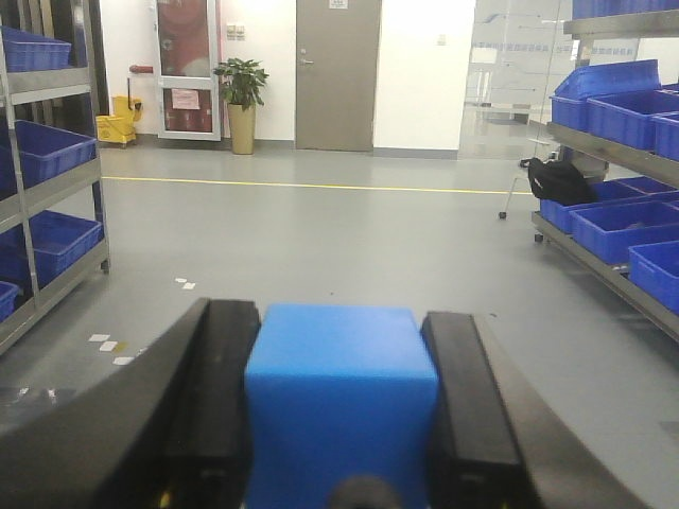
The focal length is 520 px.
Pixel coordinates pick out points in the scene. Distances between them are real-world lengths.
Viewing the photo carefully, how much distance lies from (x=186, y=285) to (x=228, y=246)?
1.756 feet

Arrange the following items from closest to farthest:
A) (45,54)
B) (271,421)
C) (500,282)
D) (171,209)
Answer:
(271,421)
(45,54)
(500,282)
(171,209)

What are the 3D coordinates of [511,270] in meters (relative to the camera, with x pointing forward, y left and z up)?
(2.745, -0.964, -0.210)

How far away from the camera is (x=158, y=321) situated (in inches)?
84.55

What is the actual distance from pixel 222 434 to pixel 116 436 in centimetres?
1.6

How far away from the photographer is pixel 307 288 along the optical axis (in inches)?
97.42

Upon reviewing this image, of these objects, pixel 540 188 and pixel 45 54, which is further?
pixel 540 188

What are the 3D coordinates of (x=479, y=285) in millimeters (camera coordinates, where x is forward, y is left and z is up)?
(2559, -740, -268)

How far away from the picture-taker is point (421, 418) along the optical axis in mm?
87

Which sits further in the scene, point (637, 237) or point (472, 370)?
point (637, 237)

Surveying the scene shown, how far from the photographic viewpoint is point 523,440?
0.249 ft

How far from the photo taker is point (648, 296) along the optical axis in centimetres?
202.9

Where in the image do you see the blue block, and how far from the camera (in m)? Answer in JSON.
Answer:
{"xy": [342, 393], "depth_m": 0.087}

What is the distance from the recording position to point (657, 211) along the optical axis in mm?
2597

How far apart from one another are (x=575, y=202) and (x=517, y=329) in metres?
0.926

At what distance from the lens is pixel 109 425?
72 mm

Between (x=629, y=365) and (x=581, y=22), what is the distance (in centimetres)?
167.9

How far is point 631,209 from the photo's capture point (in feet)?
8.502
